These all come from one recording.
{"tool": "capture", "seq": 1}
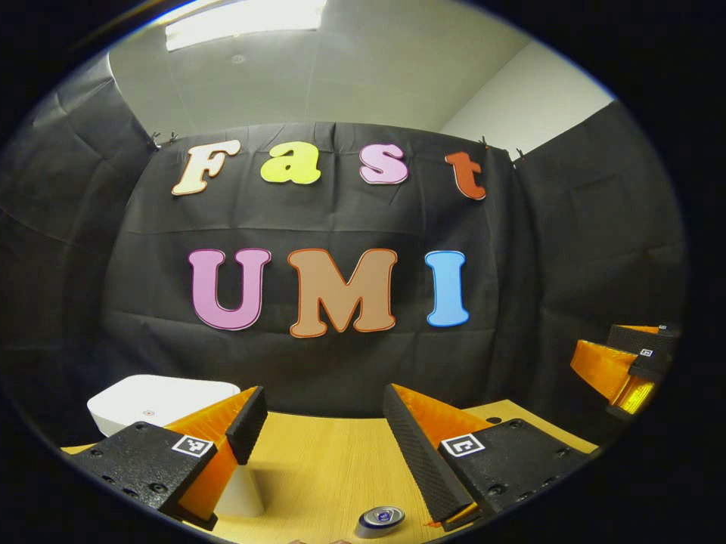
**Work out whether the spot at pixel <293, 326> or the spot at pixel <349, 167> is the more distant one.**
spot at pixel <349, 167>

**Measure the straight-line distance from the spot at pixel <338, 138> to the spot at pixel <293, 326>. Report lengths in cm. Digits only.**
84.5

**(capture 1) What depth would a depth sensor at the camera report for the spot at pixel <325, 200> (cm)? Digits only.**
80.1

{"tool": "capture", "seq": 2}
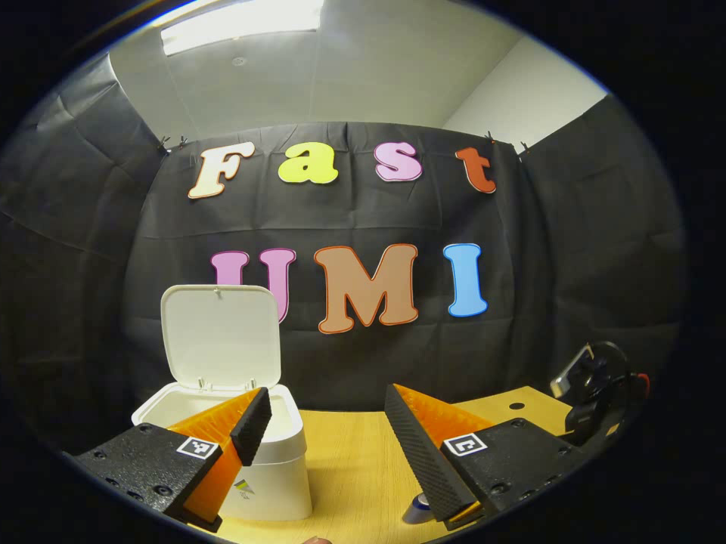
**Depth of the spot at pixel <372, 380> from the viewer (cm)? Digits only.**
73.8

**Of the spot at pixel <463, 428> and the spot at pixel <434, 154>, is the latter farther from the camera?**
Yes.

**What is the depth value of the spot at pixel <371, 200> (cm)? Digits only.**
83.0

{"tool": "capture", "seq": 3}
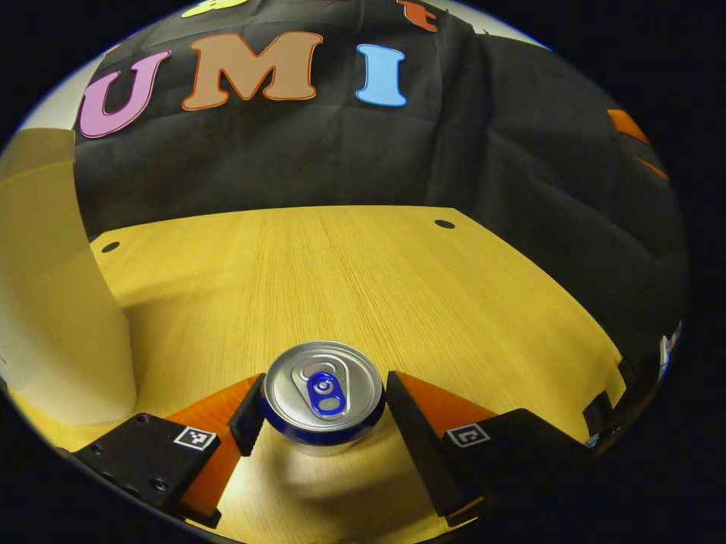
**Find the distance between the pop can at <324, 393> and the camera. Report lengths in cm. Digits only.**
10.1

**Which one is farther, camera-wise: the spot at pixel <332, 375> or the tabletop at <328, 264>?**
tabletop at <328, 264>

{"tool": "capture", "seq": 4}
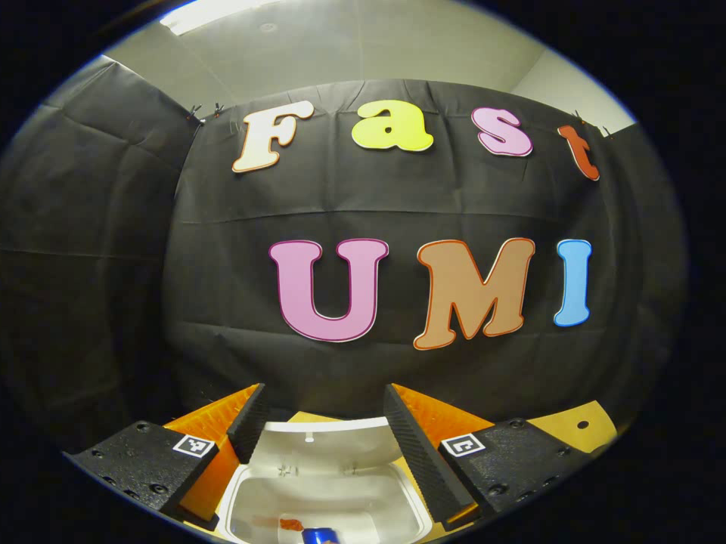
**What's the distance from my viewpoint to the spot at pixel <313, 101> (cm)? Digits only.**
60.9

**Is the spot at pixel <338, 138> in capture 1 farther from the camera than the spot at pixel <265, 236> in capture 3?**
Yes.

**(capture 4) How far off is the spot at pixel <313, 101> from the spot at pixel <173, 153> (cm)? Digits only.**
53.3

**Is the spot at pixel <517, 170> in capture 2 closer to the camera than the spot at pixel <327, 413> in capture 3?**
No.

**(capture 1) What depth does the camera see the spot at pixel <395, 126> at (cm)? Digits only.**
88.1

